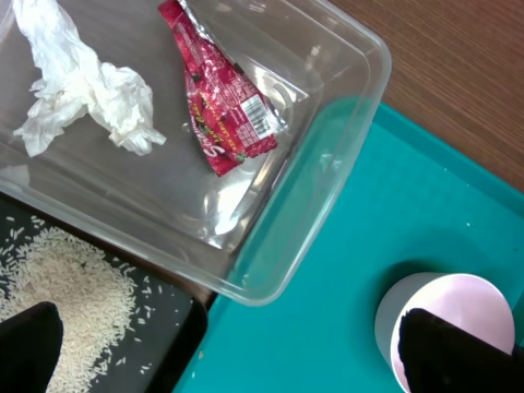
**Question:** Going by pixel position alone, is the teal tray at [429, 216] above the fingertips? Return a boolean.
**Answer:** True.

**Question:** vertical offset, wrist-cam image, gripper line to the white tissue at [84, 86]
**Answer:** Around 3.4 cm up, I think.

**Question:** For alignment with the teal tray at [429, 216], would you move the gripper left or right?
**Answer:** Right, I think.

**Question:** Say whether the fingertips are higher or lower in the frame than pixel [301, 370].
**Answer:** The fingertips are higher in the frame.

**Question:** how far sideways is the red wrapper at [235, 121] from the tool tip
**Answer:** From here, 0.3 cm to the right.

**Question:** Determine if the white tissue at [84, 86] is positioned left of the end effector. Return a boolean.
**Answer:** true

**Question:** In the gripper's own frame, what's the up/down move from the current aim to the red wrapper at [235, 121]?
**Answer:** I'd say 0.2 cm up.

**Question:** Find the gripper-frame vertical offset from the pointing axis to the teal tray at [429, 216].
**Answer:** You'd move 9.8 cm down.

